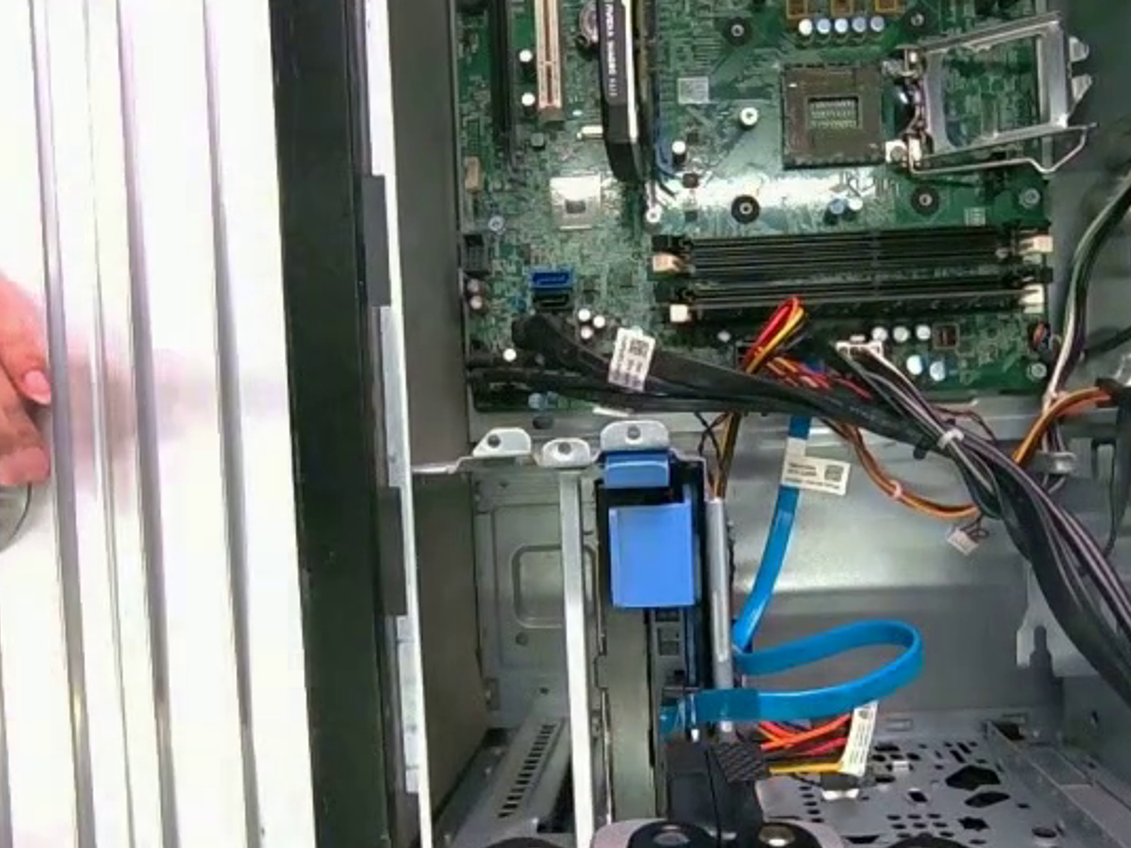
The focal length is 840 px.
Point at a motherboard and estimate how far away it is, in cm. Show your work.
Location: (694, 121)
Opposite edges: (461, 170), (1047, 170)
Size in pixels = 1047 - 461 = 586 px
Actual size ≈ 24.3 cm
Depth = focal length * actual size / size in pixels = 840 * 24.3 / 586 = 34.8 cm
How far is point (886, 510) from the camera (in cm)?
36.8
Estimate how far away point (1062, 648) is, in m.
0.31
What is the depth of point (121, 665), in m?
0.38
